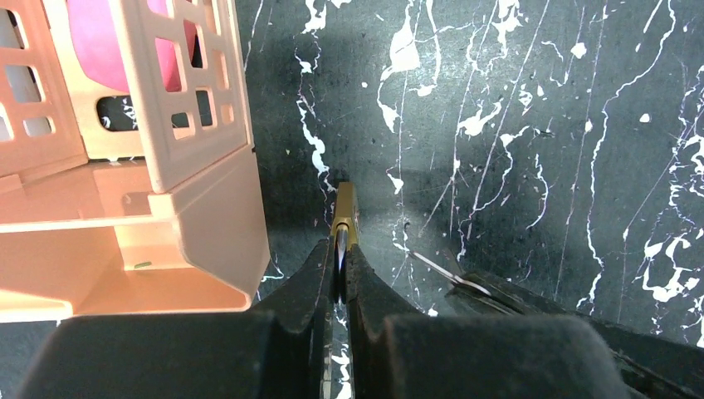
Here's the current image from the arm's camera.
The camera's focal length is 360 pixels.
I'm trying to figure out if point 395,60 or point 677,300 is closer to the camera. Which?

Point 395,60

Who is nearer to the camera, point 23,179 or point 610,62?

Point 23,179

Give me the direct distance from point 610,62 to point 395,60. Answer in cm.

Approx. 9.9 cm

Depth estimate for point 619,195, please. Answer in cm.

Approx. 18.4 cm

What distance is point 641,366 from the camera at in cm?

Approx. 9.2 cm

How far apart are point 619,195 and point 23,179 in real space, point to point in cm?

Approx. 27.4 cm

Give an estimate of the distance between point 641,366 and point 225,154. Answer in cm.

Approx. 14.6 cm

